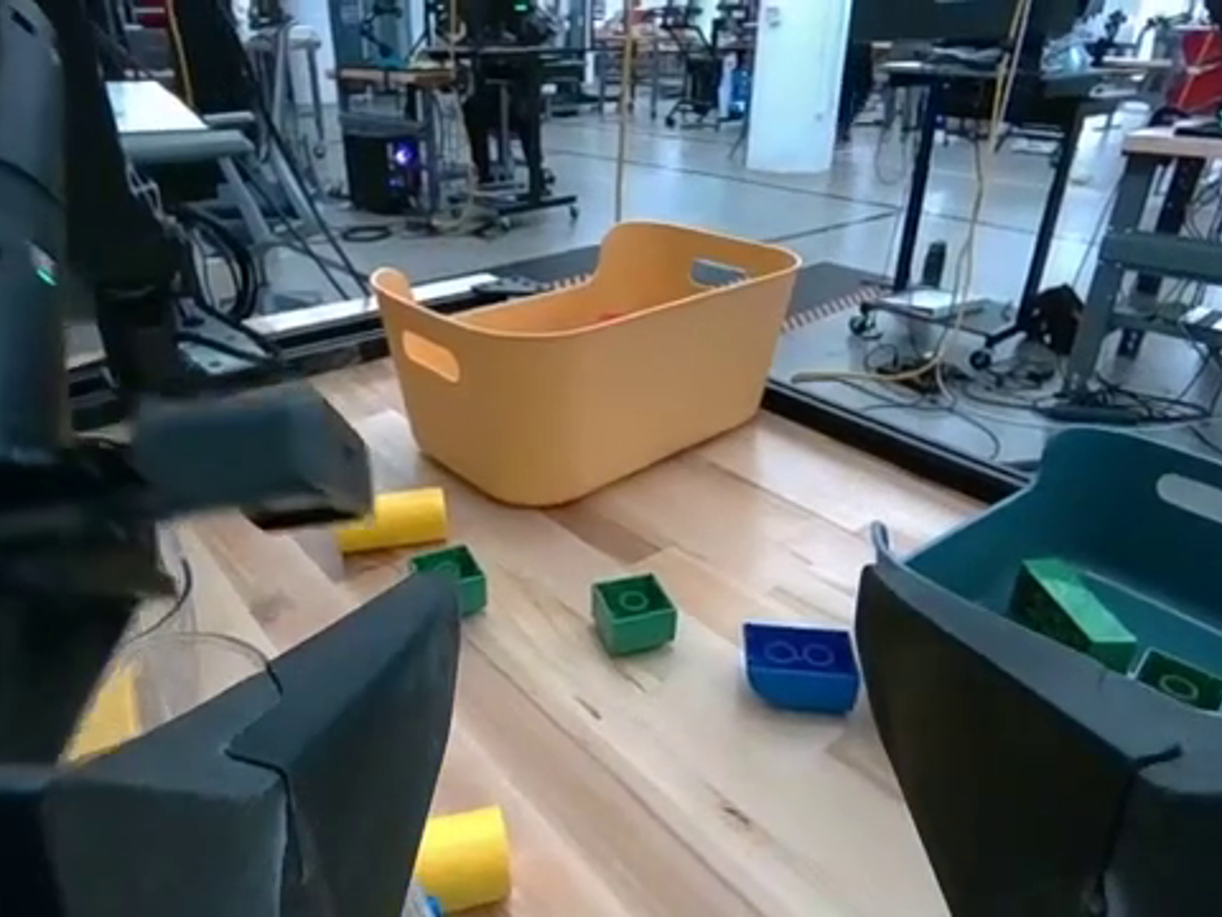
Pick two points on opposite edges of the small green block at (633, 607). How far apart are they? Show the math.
Physical size ≈ 3.5 cm
Edges: (629, 580), (641, 650)
Size in the image = √((641 − 629)² + (650 − 580)²) = 71 px
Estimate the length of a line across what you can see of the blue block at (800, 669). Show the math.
Physical size ≈ 3.7 cm
Edges: (797, 708), (804, 627)
Size in the image = √((804 − 797)² + (708 − 627)²) = 81 px
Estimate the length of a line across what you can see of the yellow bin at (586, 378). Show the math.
Physical size ≈ 25.5 cm
Edges: (405, 399), (780, 326)
Size in the image = √((780 − 405)² + (399 − 326)²) = 382 px
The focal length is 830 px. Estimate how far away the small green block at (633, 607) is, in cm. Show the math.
Distance = focal length × physical size / size in the image = 830 × 3.5 / 71 = 40.9 cm
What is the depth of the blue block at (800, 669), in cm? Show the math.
Distance = focal length × physical size / size in the image = 830 × 3.7 / 81 = 37.9 cm
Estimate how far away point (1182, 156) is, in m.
2.357
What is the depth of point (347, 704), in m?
0.069
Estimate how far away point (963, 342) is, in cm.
310.5
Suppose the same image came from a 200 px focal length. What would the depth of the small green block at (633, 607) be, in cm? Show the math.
Distance = focal length × physical size / size in the image = 200 × 3.5 / 71 = 9.9 cm
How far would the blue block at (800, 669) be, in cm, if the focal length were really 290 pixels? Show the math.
Distance = focal length × physical size / size in the image = 290 × 3.7 / 81 = 13.2 cm
